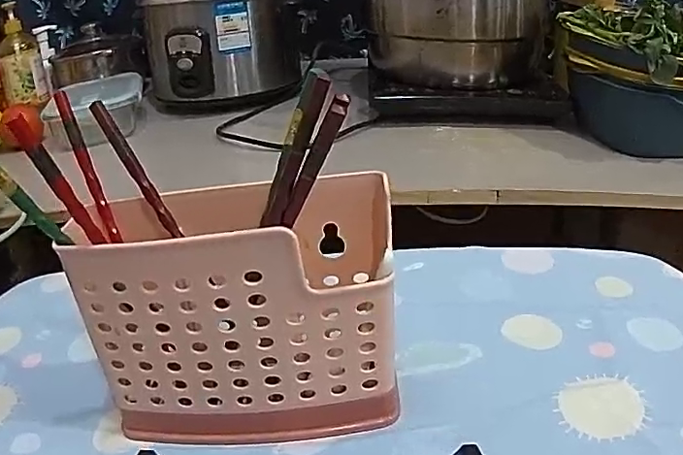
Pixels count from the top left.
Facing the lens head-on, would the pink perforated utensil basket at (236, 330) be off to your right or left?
Right
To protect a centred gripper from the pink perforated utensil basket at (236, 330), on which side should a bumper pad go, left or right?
Left
